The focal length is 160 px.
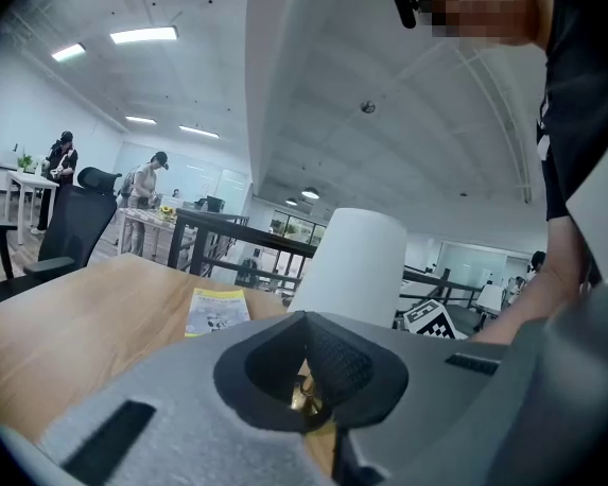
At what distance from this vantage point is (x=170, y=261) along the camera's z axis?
78.4cm

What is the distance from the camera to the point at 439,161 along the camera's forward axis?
2821 millimetres

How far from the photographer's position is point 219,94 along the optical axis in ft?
8.070

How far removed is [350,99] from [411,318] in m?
3.387

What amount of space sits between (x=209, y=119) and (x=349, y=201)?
539.2cm

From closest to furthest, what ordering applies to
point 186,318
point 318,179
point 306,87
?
1. point 186,318
2. point 306,87
3. point 318,179

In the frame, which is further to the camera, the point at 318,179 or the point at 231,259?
the point at 318,179

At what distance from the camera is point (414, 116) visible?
2.033 metres

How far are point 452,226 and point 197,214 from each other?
704.2cm

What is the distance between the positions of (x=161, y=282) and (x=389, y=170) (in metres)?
5.035

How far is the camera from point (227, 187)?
454.8cm

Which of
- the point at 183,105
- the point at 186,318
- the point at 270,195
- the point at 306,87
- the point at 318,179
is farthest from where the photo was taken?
the point at 270,195

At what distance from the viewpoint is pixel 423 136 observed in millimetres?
2375

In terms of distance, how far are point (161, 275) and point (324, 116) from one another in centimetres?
370.6

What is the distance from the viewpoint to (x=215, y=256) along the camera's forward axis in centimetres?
203.5

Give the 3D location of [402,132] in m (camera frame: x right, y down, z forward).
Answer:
(2.009, -2.229, 2.518)

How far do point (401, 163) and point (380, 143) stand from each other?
35.09 inches

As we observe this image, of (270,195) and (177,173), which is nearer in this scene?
(177,173)

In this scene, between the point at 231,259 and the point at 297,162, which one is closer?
the point at 231,259

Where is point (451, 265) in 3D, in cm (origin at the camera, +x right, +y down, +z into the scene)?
(544.1, 91.6, 468.2)

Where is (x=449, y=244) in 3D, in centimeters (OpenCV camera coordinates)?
(560.4, 13.2, 494.2)

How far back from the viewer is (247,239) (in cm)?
88.2

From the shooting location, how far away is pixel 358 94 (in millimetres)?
2044
